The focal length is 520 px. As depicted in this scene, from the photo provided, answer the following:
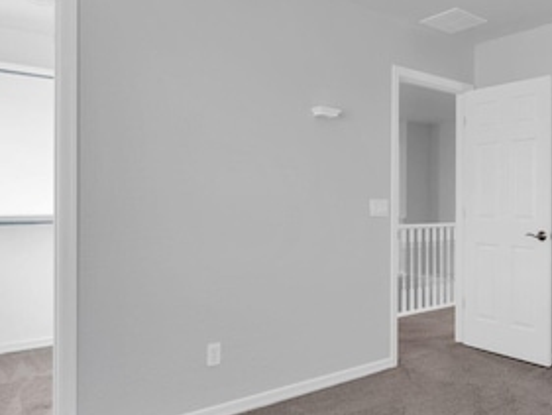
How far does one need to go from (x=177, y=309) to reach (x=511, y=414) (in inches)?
77.7

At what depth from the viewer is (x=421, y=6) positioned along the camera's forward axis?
352 centimetres

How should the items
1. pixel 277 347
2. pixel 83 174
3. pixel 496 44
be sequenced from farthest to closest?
pixel 496 44 > pixel 277 347 > pixel 83 174

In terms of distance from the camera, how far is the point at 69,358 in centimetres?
277

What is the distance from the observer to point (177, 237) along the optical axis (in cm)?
305

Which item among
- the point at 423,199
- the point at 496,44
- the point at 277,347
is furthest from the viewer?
the point at 423,199

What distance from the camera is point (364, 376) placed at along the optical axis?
3.65 metres

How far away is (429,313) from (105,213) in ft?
12.8

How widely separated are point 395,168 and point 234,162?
1249 mm

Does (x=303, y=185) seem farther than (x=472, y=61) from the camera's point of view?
No

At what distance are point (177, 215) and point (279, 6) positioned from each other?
1.42 m

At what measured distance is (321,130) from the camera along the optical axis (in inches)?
138

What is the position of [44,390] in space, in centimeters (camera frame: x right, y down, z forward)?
(-142, 118, 390)

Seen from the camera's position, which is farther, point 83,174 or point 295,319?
point 295,319

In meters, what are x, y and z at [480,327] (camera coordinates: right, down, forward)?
(1.71, 1.00, 4.10)

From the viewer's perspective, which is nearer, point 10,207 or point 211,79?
point 211,79

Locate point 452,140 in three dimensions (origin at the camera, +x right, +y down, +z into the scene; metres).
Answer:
(3.03, -1.15, 8.49)

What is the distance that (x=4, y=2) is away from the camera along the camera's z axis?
4.27 m

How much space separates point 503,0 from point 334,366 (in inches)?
107

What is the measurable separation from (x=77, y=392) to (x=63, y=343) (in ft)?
0.82

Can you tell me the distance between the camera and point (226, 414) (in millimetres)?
3165

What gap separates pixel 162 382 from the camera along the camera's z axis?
118 inches

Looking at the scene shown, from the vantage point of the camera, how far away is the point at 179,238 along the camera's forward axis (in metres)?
3.06
